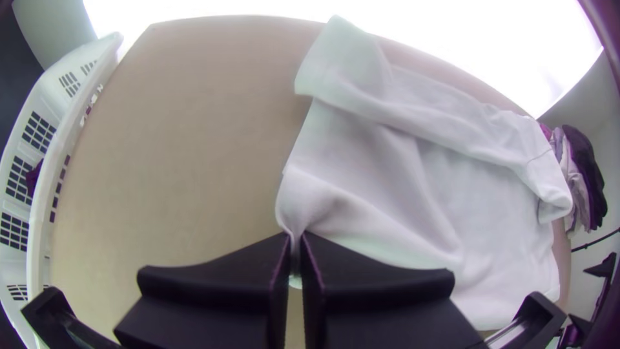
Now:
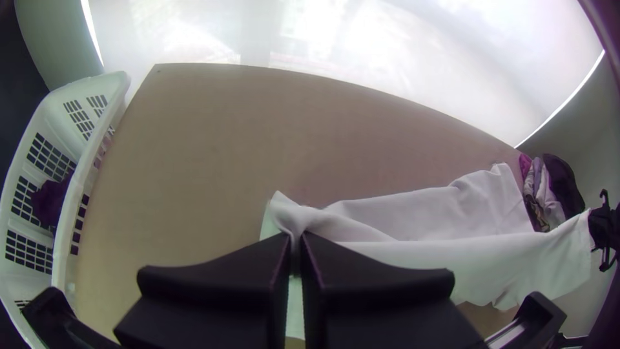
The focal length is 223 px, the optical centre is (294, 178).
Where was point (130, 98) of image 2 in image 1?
[121, 55]
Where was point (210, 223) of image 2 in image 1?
[197, 169]
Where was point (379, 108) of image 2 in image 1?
[395, 55]
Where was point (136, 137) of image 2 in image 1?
[124, 89]
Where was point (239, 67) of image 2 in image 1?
[238, 17]
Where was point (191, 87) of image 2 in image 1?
[186, 37]
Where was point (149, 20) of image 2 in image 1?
out of view
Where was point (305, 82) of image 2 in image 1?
[311, 27]
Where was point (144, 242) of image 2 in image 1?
[121, 197]
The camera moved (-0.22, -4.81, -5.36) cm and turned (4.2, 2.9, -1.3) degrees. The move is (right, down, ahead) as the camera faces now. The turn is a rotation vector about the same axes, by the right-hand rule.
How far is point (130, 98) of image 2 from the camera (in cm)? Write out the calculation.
In image 1: (121, 55)
Lens distortion: too large to triangulate
Estimated depth ≈ 30.7 cm
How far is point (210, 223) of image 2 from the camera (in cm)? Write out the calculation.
In image 1: (197, 169)
Lens distortion: too large to triangulate
Estimated depth ≈ 24.1 cm
